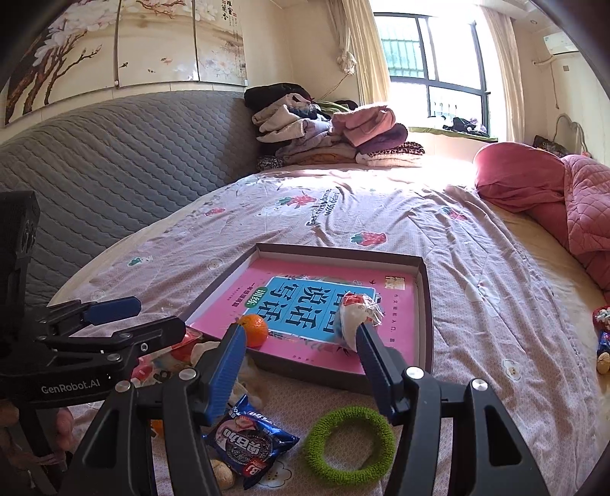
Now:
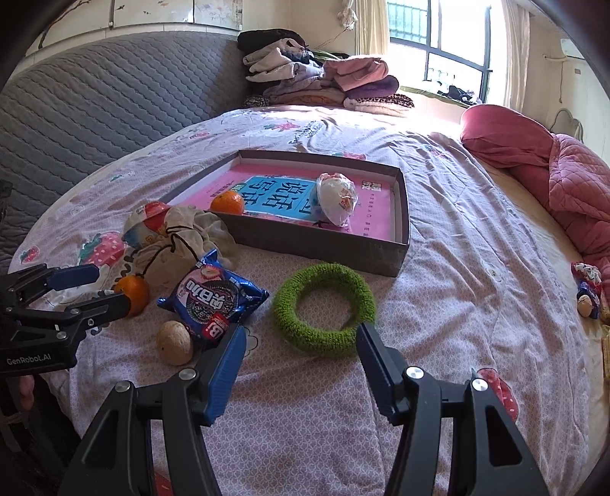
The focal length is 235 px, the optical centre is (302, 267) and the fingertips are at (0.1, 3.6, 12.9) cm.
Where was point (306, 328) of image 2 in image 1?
[333, 472]
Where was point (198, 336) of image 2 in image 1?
[239, 473]
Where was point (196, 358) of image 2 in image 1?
[238, 485]
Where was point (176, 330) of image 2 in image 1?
[219, 469]
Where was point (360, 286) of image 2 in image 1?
[382, 429]
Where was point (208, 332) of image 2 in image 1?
[248, 472]
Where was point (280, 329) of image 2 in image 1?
[311, 470]
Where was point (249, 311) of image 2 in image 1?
[283, 452]
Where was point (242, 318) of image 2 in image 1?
[277, 458]
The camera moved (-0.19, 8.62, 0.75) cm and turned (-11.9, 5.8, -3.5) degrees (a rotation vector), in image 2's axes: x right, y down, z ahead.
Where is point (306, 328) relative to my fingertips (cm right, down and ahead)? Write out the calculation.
Match in image 1: (333, 472)
Lens distortion: too large to triangulate
Estimated depth ≈ 14.7 cm
Right of the camera ≈ 0.2 cm
Down from the camera ≈ 4.0 cm
From the fingertips = (right, down, depth) - fingertips = (0.2, 4.0, 14.7) - (0.1, 3.6, 12.9) = (0.1, 0.4, 1.8) cm
Between the fingers? no
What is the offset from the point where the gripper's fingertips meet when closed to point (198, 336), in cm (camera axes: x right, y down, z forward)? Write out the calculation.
Match in image 1: (239, 473)
Lens distortion: too large to triangulate
Estimated depth ≈ 14.7 cm
Right of the camera ≈ -7.3 cm
Down from the camera ≈ 4.8 cm
From the fingertips = (right, down, depth) - fingertips = (-7.3, 4.8, 14.7) - (0.1, 3.6, 12.9) = (-7.4, 1.2, 1.8) cm
Between the fingers? no
